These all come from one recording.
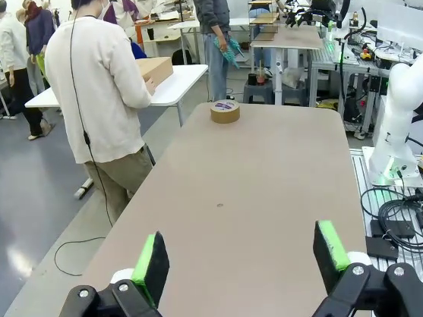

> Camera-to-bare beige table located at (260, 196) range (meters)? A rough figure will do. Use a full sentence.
The camera is 0.7 m from the bare beige table located at (260, 196).
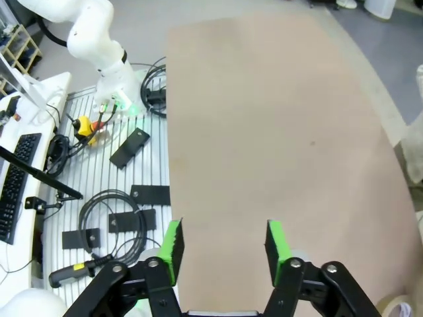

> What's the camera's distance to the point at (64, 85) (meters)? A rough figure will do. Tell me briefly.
Estimated at 0.9 m.
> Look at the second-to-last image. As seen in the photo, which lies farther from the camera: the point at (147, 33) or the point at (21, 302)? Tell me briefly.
Looks like the point at (147, 33).
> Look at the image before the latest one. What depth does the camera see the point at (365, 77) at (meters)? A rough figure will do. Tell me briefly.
That's 2.2 m.
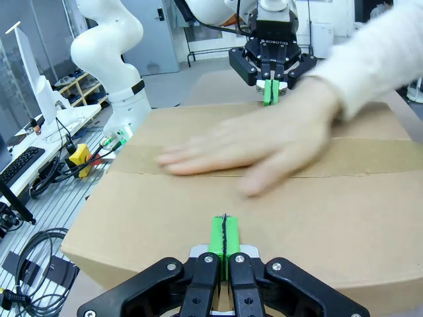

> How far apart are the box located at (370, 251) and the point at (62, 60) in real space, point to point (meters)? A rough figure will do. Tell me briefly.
About 3.5 m apart.
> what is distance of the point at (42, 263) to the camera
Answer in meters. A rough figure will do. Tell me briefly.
Looks like 0.4 m.
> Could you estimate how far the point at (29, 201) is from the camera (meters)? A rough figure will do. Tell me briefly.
Around 0.6 m.
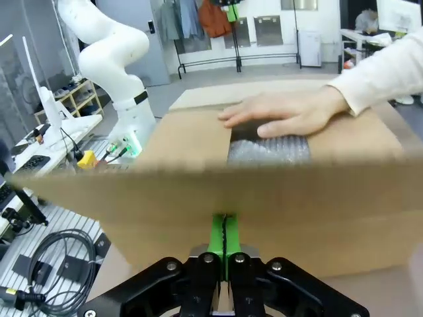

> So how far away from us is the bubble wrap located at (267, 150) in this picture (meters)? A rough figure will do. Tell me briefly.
Around 0.3 m.
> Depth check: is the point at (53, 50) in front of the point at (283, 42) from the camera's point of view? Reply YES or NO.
YES
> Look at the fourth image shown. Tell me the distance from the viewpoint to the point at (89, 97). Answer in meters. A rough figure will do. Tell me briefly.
Roughly 2.9 m.
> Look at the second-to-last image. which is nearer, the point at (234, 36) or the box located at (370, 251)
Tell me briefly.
The box located at (370, 251) is closest.
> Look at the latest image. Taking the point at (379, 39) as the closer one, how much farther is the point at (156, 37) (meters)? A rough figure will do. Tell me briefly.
1.3 m more distance.
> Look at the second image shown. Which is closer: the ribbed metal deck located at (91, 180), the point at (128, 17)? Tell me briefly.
The ribbed metal deck located at (91, 180) is closer.
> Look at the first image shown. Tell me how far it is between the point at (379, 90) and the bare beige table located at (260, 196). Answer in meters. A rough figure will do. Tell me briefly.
My estimate is 2.0 m.
